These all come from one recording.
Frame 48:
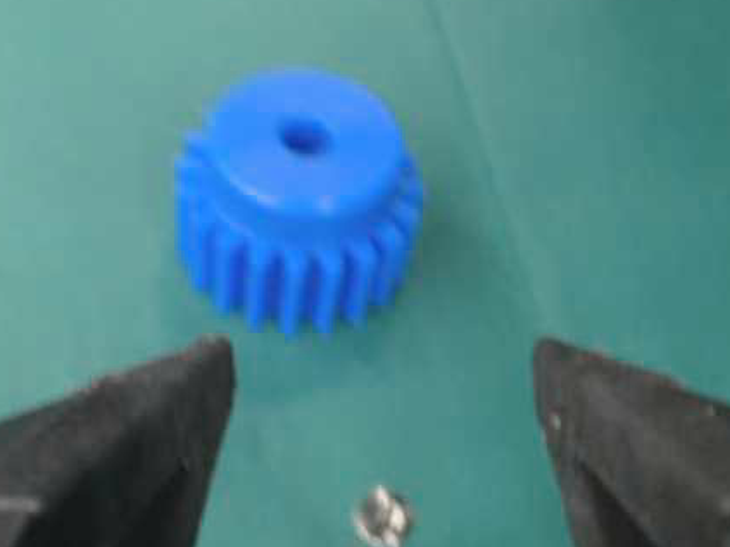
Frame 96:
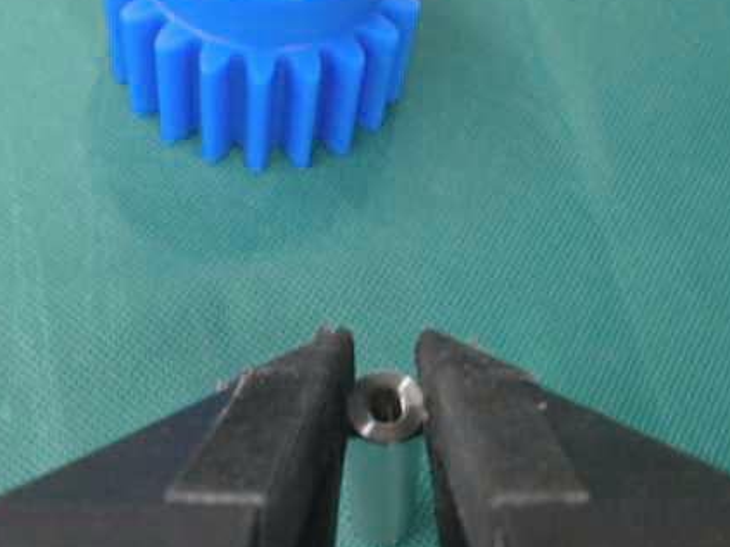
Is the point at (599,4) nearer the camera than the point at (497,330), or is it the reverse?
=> The point at (497,330)
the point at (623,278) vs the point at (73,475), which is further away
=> The point at (623,278)
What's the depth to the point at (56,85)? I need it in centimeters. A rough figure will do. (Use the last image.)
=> 24 cm
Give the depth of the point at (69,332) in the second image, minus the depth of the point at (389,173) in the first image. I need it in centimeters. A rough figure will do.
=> -7 cm
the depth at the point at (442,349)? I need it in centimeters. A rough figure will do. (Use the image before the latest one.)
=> 30 cm
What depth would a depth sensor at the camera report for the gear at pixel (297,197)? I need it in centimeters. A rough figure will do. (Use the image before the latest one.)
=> 27 cm
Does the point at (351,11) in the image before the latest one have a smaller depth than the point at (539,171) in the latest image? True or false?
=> False
